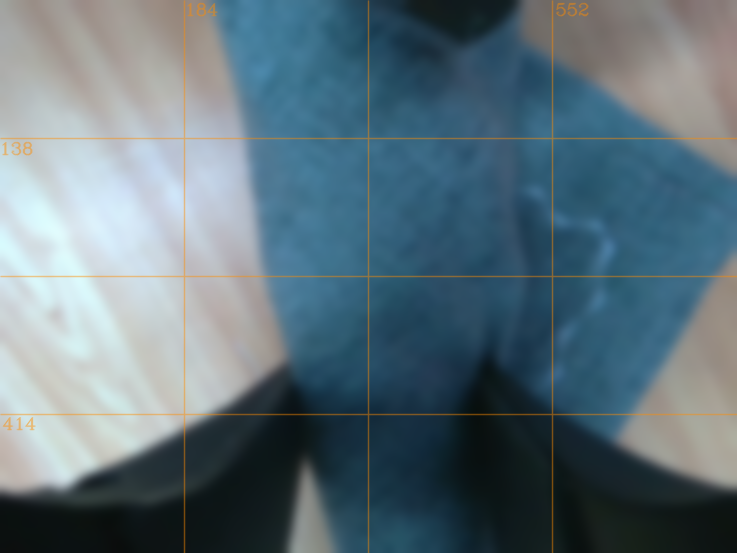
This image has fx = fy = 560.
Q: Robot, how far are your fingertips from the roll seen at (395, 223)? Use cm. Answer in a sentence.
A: From the end effector fingertips to the roll seen at (395, 223) it is 5 cm.
